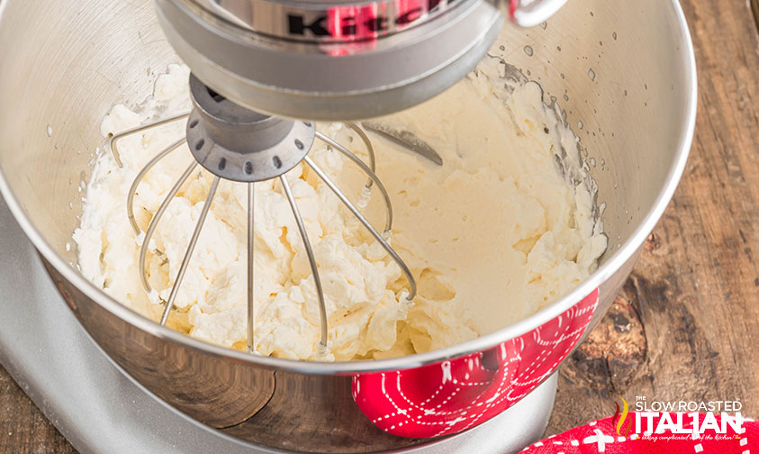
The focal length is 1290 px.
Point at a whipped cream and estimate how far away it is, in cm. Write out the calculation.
Location: (438, 230)
Opposite edges: (77, 244), (592, 212)
Apparent size = √((592 − 77)² + (244 − 212)²) = 516 px
Physical size ≈ 19.0 cm
Distance from the camera = focal length × physical size ÷ apparent size = 1290 × 19.0 ÷ 516 = 47.5 cm
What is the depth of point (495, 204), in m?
0.483
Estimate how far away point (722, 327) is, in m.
0.484
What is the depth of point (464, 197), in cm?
49.0
